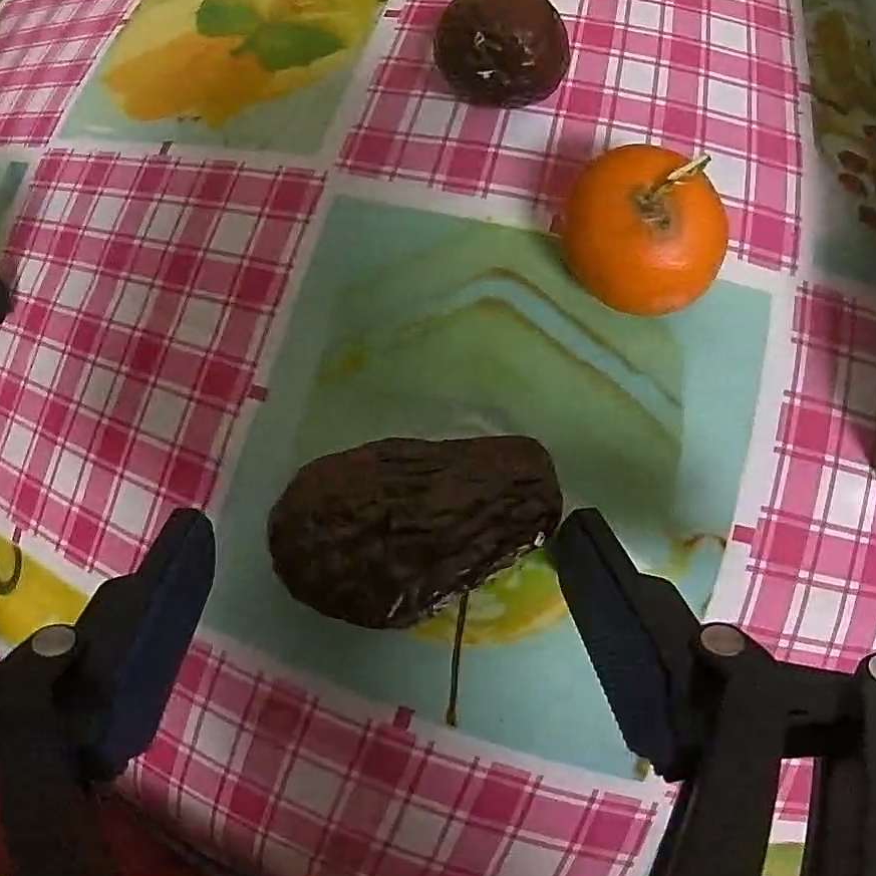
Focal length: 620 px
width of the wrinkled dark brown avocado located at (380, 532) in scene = 3.2cm.
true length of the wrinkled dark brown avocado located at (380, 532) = 5.5cm.
